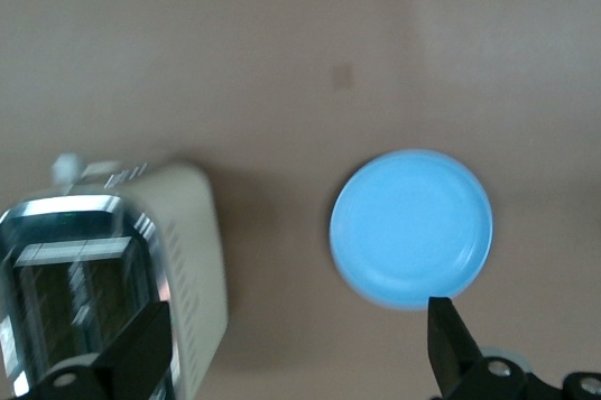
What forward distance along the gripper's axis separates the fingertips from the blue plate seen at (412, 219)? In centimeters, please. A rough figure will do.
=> Something like 38 cm.
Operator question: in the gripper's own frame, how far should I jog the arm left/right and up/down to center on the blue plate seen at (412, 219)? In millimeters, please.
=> Shift 113 mm to the right and 64 mm down.
